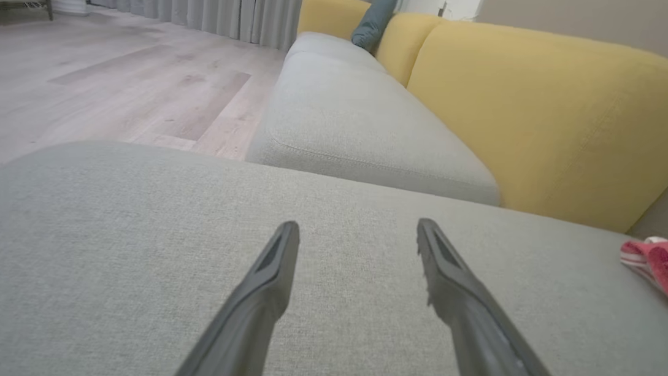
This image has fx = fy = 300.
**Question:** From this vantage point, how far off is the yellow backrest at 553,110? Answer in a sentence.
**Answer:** It's about 61.9 centimeters away.

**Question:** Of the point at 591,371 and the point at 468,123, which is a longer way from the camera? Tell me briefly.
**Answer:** The point at 468,123.

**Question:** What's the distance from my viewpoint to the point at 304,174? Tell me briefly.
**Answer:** Roughly 41.6 centimeters.

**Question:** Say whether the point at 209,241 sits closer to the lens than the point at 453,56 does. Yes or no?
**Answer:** yes

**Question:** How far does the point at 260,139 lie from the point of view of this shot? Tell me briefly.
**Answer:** About 61.9 centimeters.

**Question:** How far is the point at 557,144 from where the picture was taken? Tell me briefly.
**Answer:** Close to 59.1 centimeters.

